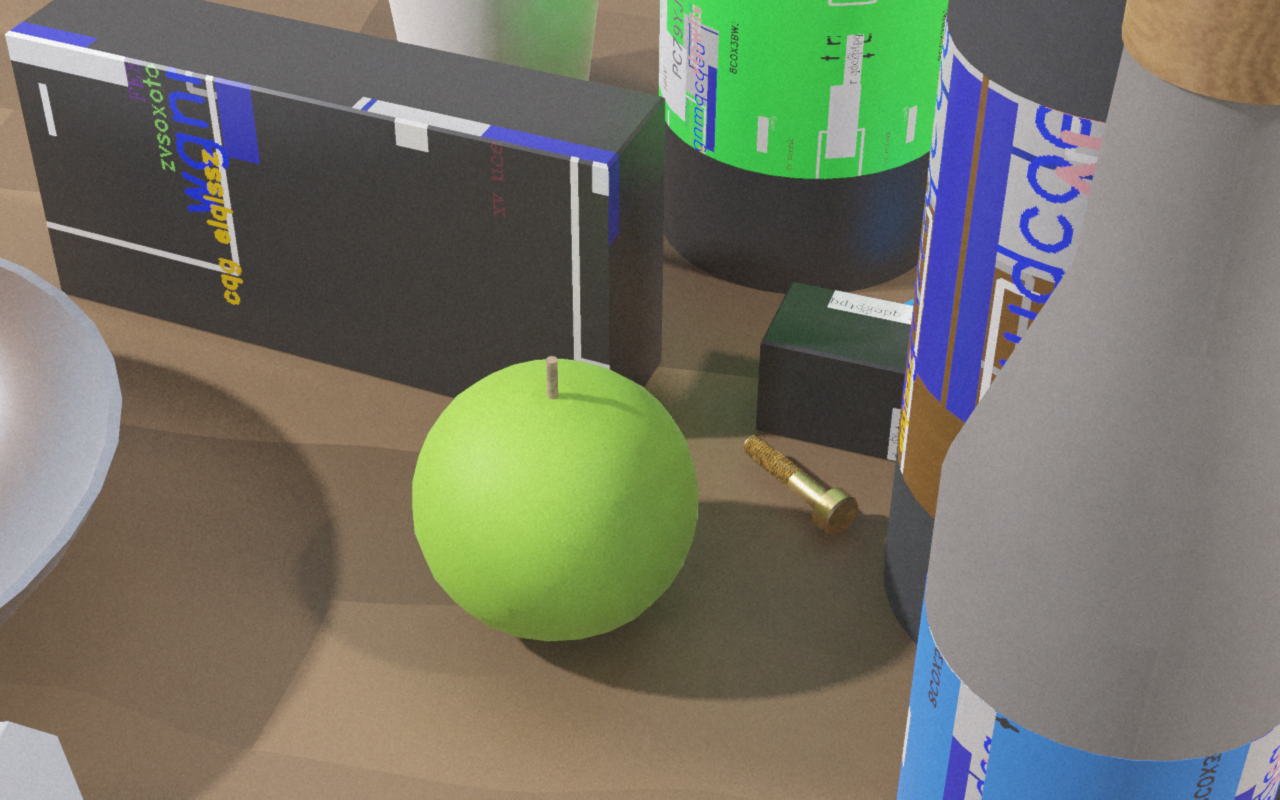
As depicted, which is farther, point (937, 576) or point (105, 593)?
point (105, 593)

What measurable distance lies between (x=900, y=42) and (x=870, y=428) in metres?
0.11

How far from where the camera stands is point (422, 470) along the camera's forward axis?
0.44 metres

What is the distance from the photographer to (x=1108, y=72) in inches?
13.61

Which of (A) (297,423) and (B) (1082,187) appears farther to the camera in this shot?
(A) (297,423)

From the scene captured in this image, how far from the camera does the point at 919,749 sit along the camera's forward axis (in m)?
0.31

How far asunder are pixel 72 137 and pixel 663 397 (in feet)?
0.58

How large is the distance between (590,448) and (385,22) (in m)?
0.33

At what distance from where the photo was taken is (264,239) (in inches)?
20.51

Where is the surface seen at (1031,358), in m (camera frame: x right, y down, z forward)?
(0.055, -0.006, 0.271)

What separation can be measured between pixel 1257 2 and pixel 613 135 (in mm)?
264

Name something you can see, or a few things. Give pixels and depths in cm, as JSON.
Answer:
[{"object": "box", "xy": [344, 191], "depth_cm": 50.0}]

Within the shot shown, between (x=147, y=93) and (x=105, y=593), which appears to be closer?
(x=105, y=593)

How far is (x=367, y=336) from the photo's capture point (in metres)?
0.53

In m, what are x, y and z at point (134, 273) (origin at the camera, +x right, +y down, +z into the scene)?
(-0.143, -0.036, 0.549)

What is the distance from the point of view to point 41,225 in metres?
0.59

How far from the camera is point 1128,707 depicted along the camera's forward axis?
10.74 inches

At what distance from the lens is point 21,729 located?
0.736ft
